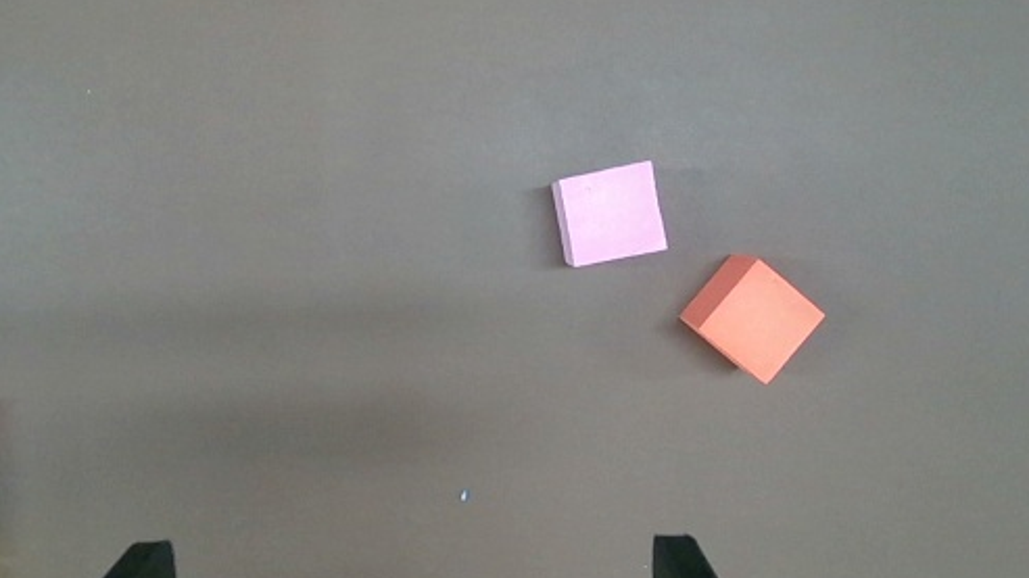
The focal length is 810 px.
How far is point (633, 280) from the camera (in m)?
0.596
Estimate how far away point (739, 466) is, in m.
0.601
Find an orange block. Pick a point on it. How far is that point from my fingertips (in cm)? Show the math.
Where the fingertips would meet: at (415, 551), depth ≈ 16.4 cm
Orange block: at (754, 320), depth ≈ 53.6 cm
Forward = object depth - fingertip depth = 53.6 - 16.4 = 37.2 cm
Right of the fingertips ≈ 20.1 cm
Down from the fingertips ≈ -1.8 cm
Distance = √(forward² + right² + down²) = √(37.2² + 20.1² + (-1.8)²) = 42.3 cm
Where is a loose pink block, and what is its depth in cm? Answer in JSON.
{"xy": [610, 215], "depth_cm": 53.7}
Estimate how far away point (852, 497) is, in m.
0.599
